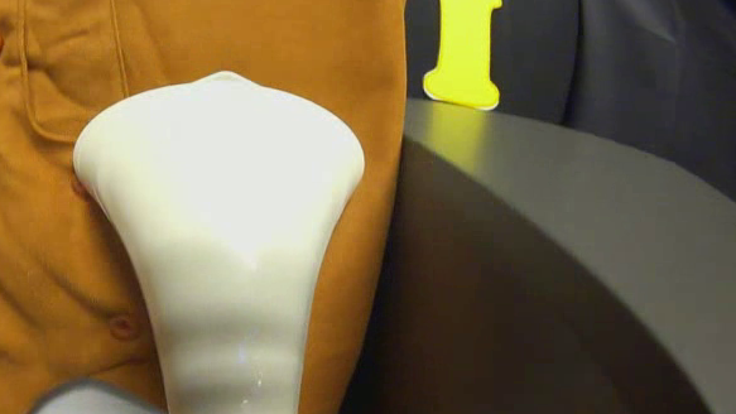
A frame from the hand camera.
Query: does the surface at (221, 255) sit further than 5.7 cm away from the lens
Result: Yep.
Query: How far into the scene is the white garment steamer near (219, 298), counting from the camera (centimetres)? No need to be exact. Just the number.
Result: 10
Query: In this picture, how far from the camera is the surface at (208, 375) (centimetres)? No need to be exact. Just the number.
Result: 9
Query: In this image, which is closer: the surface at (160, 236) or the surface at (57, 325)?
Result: surface at (160, 236)
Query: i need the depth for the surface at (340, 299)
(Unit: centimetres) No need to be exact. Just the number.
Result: 18
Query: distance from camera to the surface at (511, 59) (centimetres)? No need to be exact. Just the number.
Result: 73
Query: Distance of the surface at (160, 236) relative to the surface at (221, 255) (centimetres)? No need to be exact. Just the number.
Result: 2
